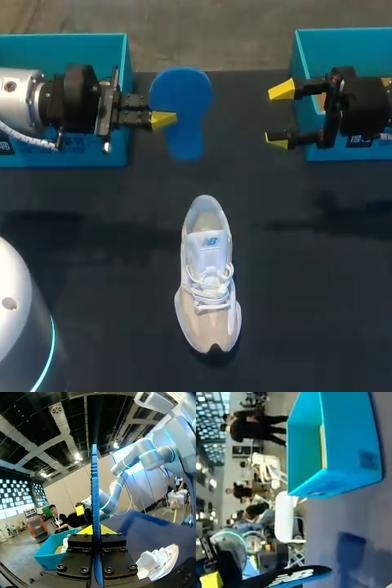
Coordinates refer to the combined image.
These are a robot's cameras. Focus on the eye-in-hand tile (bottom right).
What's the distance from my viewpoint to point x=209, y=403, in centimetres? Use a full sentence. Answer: From the lens, point x=209, y=403 is about 690.0cm away.
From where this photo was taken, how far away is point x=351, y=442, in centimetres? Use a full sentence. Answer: The camera sees point x=351, y=442 at a depth of 44.1cm.
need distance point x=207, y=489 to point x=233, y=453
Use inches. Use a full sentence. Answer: Going straight from point x=207, y=489 to point x=233, y=453 covers 65.9in.
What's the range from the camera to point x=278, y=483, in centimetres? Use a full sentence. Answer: The depth of point x=278, y=483 is 301.5cm.
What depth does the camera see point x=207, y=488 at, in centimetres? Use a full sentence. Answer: Point x=207, y=488 lies at roughly 744.6cm from the camera.
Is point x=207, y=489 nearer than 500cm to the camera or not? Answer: no
